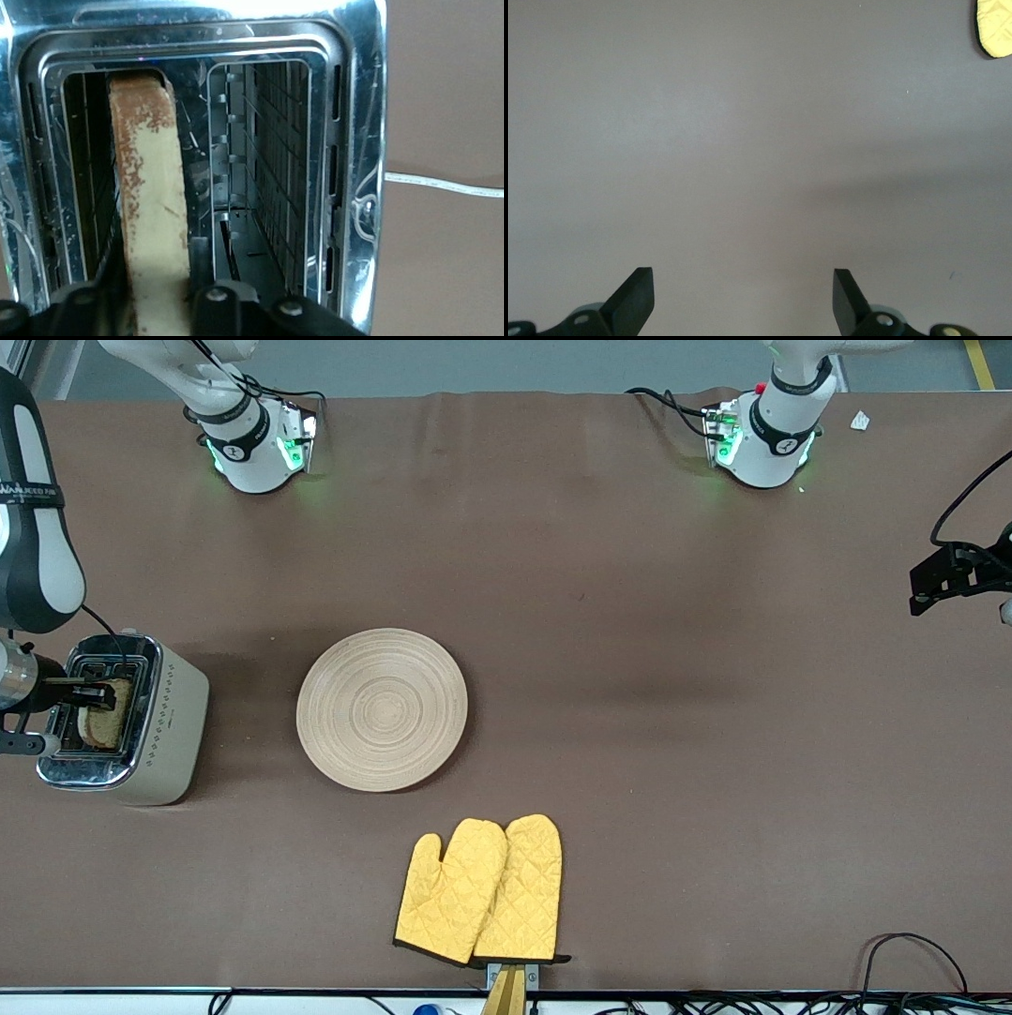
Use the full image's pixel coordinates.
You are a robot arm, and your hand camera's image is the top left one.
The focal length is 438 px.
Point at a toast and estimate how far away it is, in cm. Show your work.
Location: (147, 181)
Endpoints: (122, 226), (186, 220)
Span in pixels = sqrt((186 - 122)^2 + (226 - 220)^2) = 64 px
Physical span: about 1.9 cm
Distance = focal length * physical span / span in pixels = 438 * 1.9 / 64 = 13.0 cm
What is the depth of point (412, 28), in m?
0.334
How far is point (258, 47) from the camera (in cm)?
15.0
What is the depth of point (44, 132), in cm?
15.7
